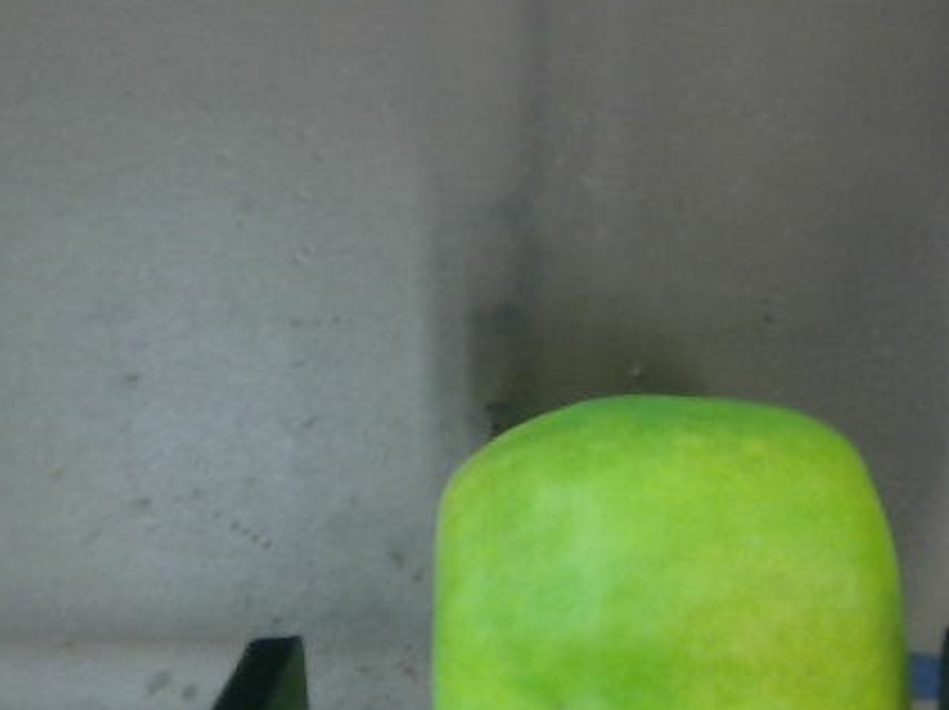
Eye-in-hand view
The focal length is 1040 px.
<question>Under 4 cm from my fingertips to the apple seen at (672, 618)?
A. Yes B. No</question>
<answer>A</answer>
